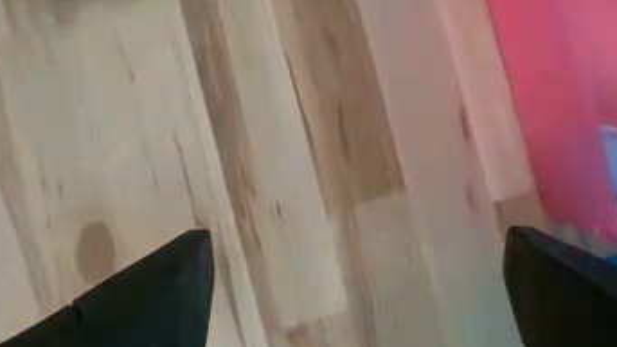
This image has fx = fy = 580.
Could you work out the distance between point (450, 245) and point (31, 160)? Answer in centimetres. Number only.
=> 21.0
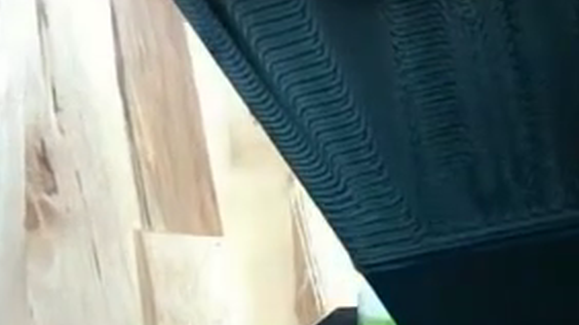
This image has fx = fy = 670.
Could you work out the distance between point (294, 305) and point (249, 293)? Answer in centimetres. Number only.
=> 2.4
